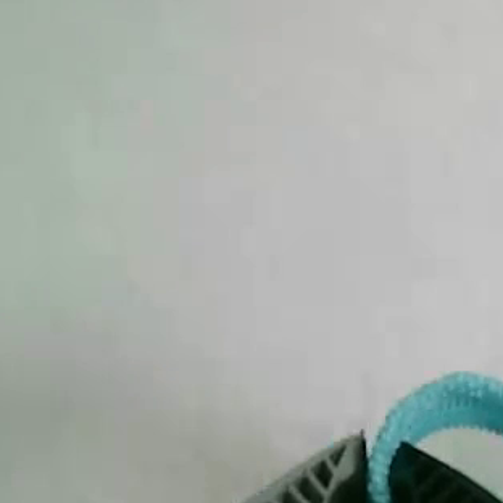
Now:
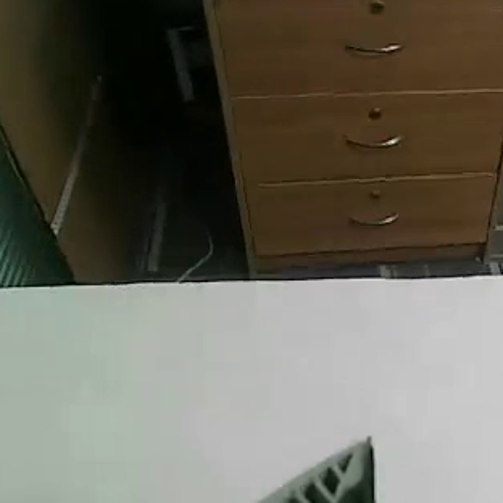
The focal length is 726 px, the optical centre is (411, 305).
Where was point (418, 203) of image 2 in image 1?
out of view
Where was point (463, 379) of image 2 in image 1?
[426, 105]
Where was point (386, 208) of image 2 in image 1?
out of view
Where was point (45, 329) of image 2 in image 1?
out of view
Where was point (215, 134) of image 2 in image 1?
out of view
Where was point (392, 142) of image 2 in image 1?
out of view
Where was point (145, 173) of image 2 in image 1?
out of view
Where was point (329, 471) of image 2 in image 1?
on the gripper
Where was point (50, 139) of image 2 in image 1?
out of view
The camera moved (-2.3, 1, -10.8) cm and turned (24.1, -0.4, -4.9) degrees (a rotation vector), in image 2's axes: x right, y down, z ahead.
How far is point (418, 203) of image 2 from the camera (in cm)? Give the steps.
Same point in image 1: out of view, so can't triangulate
Depth by eye ≈ 147.8 cm
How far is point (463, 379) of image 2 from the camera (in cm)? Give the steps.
Same point in image 1: (426, 105)
Lens distortion: small
Without the rotation = (426, 105) rotated by (-24.1, 0.4, 4.9) degrees = (434, 418)
Disparity in y = 418 - 379 = 39 px
Pixels from centre = 418 - 305 = 113 px
Depth = (focal length · move down - pixels from centre · move ahead) / disparity = (726 · 1 - 113 · (-10.8)) / 39 = (726 - (-1220.4)) / 39 = 1946.4 / 39 = 49.9 cm
